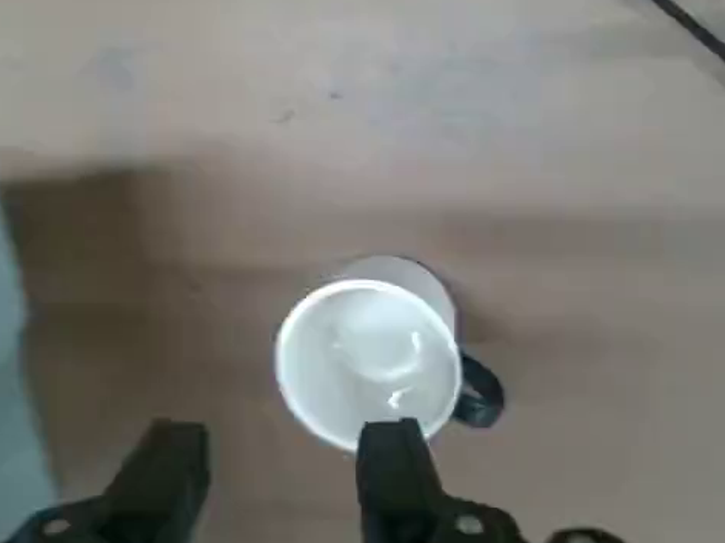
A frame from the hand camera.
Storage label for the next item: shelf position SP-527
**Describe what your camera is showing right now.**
A white mug with a dark handle stands on a light brown surface, with two black gripper fingers at the bottom of the view.

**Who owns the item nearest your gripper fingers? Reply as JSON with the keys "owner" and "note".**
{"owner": null, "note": "The photo doesn't show who owns it, so I can't tell."}

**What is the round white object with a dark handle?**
It is a mug.

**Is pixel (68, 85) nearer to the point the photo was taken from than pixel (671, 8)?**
no

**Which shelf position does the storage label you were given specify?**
Shelf position SP-527

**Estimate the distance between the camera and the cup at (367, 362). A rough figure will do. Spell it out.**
forty centimetres

